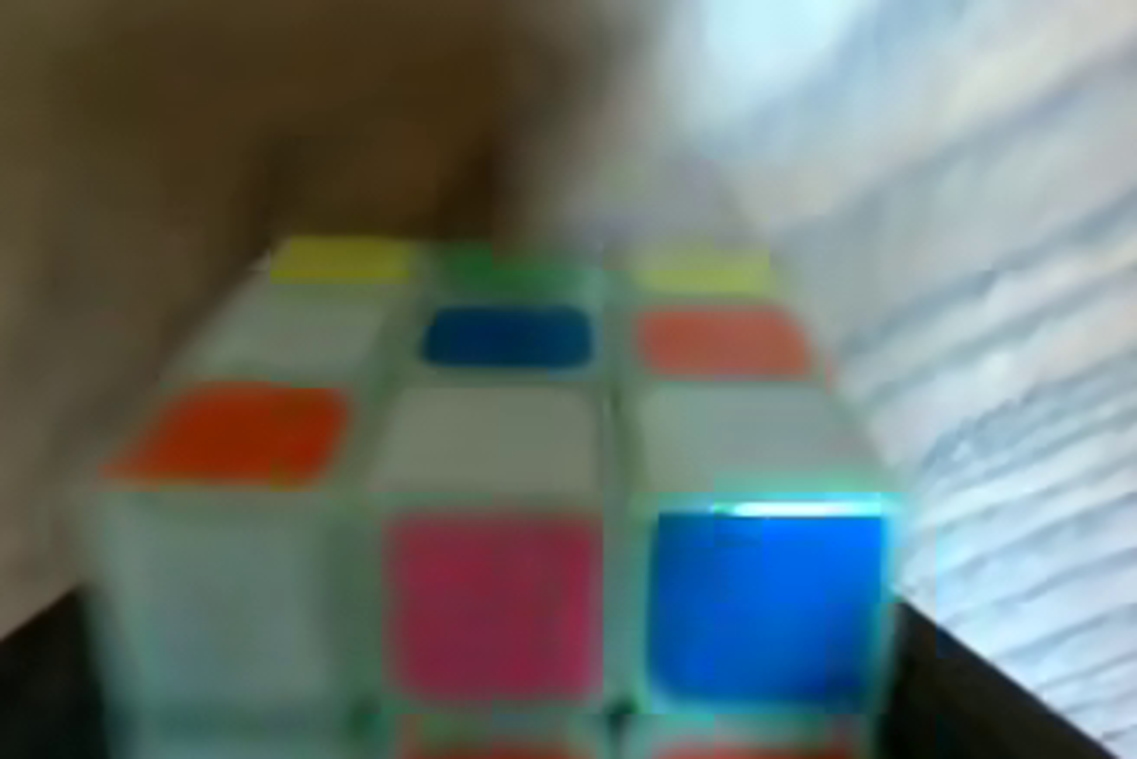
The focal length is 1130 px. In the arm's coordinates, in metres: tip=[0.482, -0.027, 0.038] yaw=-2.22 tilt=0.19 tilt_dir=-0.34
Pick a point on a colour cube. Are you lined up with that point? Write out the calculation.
Colour cube: at (511, 577)
Spot straight below the gripper: (485, 631)
Offset right in the picture ≈ 0.003 m
Offset up in the picture ≈ 0.010 m
Picture right, in the arm's axes = (cos(yaw), sin(yaw)) = (cos(-2.22), sin(-2.22)) = (-0.605, -0.797)
Picture up, in the arm's axes = (-sin(yaw), cos(yaw)) = (0.797, -0.605)
Move = offset right × picture right + offset up × picture up = 0.003 × (-0.605, -0.797) + 0.010 × (0.797, -0.605) = (0.006, -0.008) m
New position = tip + move = (0.482, -0.027) + (0.006, -0.008) = (0.488, -0.035) m
Distance to move = √(0.006² + (-0.008)²) = 0.010 m
Lined up (within 0.02 m)? 0.010 < 0.02, so yes
